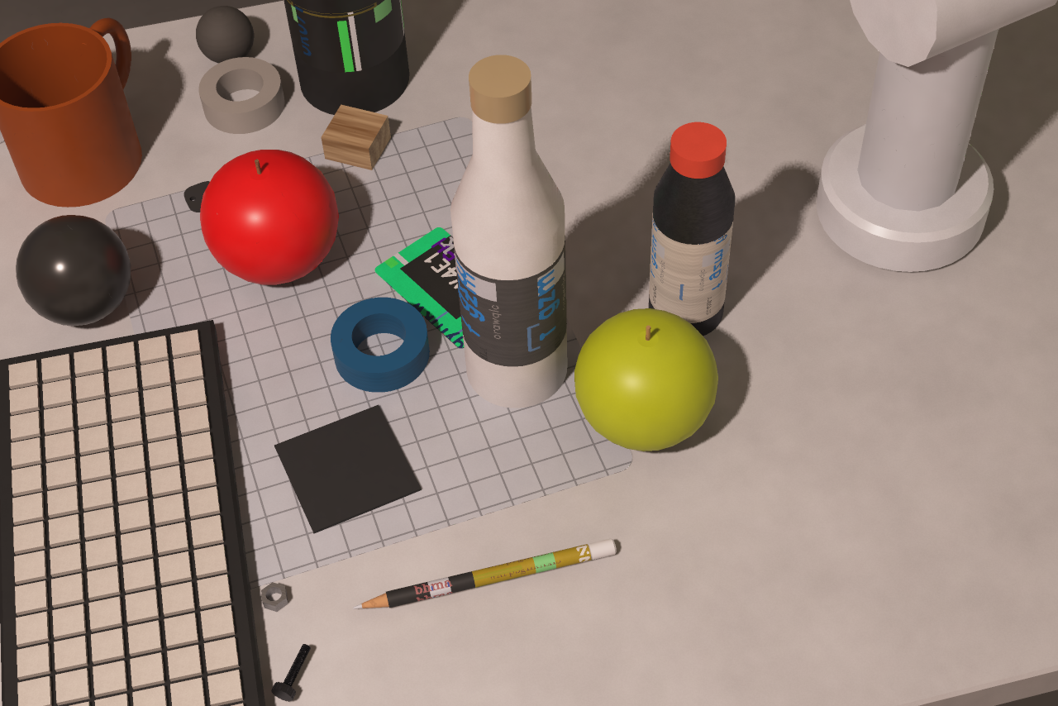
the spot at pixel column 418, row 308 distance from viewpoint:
98 cm
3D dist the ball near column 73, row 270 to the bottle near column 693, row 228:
36 cm
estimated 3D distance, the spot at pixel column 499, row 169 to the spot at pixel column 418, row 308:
20 cm
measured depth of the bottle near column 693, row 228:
88 cm
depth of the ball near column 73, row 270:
93 cm
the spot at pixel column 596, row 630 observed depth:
84 cm
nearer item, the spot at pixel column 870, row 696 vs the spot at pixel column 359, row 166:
the spot at pixel column 870, row 696
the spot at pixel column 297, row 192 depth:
94 cm
